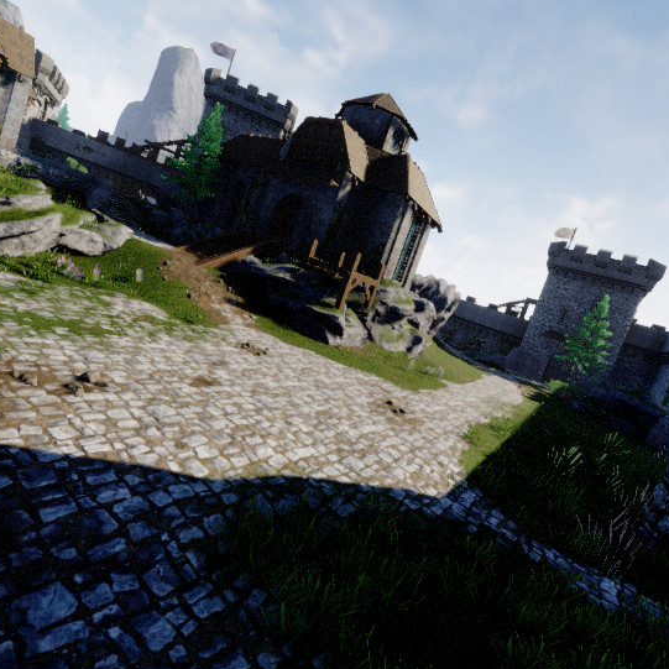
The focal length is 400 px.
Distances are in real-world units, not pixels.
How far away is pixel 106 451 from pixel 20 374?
2675 mm

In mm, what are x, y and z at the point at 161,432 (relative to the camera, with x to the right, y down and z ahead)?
(-2904, 1626, 6762)

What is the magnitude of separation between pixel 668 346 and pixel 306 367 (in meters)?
44.9

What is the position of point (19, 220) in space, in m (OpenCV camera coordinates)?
(-11.54, -4.19, 14.44)

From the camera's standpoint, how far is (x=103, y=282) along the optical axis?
53.2 feet

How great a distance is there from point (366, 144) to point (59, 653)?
1156 inches

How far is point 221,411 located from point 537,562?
6.68 m

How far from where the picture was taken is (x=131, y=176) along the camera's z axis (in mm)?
50083

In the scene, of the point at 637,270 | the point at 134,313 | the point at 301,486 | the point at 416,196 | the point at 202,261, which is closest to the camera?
the point at 301,486

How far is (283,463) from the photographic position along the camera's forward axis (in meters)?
7.39

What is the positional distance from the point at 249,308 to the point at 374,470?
13.2 meters

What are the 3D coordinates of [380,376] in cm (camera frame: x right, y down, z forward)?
(197, 178, 1708)

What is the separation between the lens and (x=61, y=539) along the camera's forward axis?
4.32 meters

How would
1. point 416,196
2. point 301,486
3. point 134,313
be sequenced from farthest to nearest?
1. point 416,196
2. point 134,313
3. point 301,486

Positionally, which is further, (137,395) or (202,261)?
(202,261)

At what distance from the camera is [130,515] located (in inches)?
194

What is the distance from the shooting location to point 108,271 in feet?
56.7

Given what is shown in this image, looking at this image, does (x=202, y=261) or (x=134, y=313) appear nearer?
(x=134, y=313)

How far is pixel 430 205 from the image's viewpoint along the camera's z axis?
29.4 meters

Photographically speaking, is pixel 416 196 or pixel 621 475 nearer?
pixel 621 475

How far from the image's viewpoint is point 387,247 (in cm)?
2612

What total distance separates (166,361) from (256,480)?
189 inches

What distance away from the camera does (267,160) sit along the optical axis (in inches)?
1268
